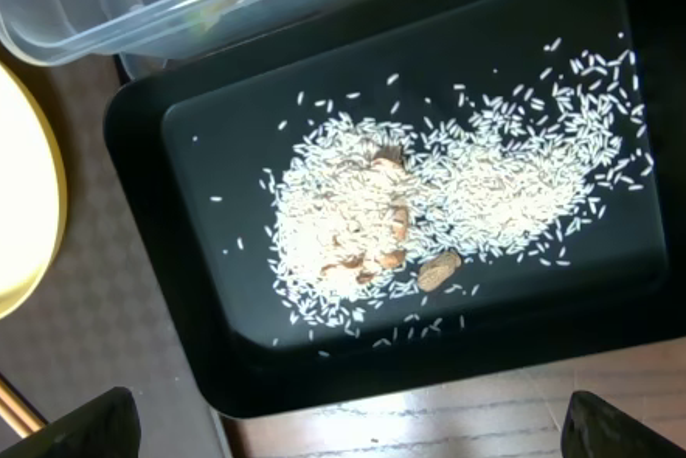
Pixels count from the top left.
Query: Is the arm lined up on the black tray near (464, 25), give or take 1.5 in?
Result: no
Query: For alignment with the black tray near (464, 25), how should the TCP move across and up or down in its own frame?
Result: 58 mm to the right, 69 mm up
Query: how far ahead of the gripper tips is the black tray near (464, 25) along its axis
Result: 201 mm
